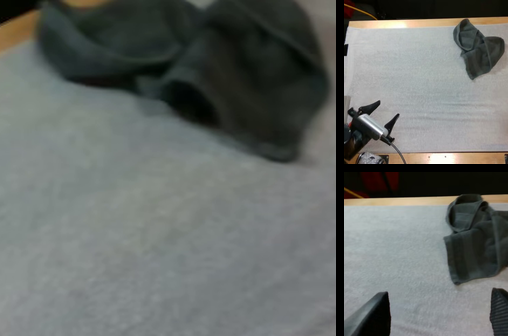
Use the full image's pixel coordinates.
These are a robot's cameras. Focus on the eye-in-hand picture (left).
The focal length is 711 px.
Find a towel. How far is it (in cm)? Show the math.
Location: (203, 50)
Edge pixels: (103, 2), (330, 91)
Span in pixels = √((330 − 103)² + (91 − 2)²) = 244 px
Actual span ≈ 22.2 cm
Depth = focal length × actual span ÷ span in pixels = 711 × 22.2 ÷ 244 = 64.7 cm
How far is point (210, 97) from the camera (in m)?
0.589
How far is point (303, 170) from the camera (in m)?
0.568
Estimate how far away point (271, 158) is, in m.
0.581
